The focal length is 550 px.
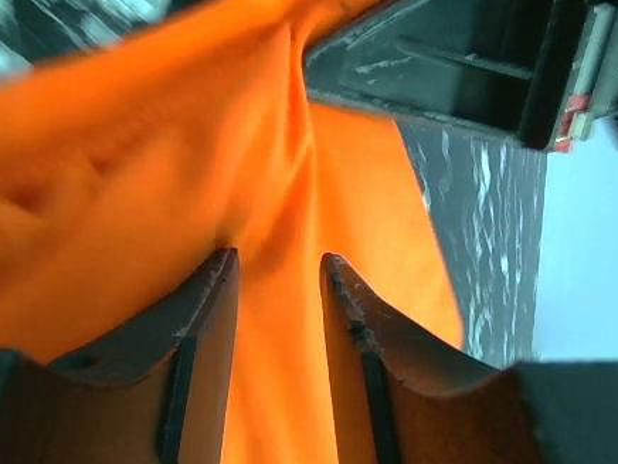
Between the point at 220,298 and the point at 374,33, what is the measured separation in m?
0.102

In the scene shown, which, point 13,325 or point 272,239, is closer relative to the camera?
point 13,325

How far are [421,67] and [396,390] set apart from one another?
0.451 feet

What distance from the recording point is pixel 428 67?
0.595 feet

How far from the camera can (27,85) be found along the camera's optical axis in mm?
108

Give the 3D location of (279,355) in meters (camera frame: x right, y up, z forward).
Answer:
(-0.009, -0.037, 0.171)

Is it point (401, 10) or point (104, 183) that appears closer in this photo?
point (104, 183)

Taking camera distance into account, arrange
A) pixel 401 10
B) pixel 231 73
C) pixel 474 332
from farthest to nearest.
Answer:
pixel 474 332 → pixel 401 10 → pixel 231 73

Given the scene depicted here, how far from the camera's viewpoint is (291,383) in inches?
6.87

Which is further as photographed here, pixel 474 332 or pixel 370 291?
pixel 474 332

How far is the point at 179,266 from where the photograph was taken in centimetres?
13.7

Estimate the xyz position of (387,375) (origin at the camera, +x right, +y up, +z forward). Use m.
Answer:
(0.010, -0.019, 0.074)

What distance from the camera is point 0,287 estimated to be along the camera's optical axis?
102mm

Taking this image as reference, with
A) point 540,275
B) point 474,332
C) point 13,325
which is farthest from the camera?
point 540,275

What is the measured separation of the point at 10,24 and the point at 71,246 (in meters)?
0.047

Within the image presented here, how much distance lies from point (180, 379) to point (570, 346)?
83.0cm

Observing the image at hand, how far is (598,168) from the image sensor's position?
67.8 centimetres

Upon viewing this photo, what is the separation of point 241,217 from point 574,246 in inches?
26.90

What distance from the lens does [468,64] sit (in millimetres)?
185

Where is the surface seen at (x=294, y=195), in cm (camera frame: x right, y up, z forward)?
(-0.5, 1.2, 17.2)

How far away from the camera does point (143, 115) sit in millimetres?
130

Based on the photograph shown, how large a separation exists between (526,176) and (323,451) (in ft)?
1.463

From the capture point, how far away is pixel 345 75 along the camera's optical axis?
0.173 meters
